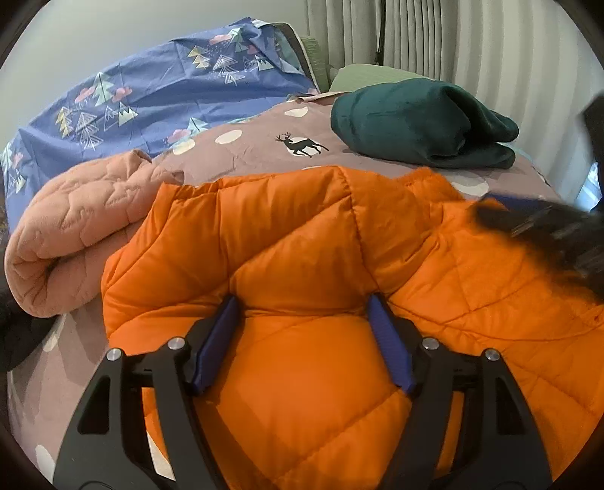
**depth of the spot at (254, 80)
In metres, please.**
0.767 metres

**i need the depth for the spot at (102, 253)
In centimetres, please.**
15.0 centimetres

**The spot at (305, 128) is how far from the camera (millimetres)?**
505 millimetres

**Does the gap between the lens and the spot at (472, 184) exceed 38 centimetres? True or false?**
false

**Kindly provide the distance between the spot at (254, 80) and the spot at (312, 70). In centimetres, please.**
34.5 centimetres

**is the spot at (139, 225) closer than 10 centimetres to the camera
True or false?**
false

